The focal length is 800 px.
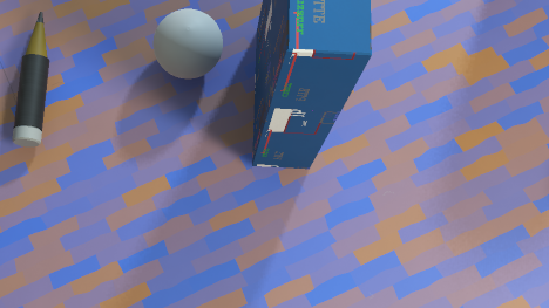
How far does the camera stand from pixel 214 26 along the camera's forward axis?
0.48 m

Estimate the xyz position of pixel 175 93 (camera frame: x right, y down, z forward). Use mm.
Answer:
(-62, -38, 500)

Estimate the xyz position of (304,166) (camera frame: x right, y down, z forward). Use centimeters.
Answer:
(1.8, 0.8, 48.9)

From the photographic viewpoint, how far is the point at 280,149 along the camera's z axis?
1.498ft

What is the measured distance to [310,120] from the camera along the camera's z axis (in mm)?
409

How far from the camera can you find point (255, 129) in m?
0.48

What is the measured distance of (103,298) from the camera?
458mm

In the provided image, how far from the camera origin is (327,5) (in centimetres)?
33.6

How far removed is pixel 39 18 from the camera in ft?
1.62

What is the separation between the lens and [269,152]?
0.46 meters
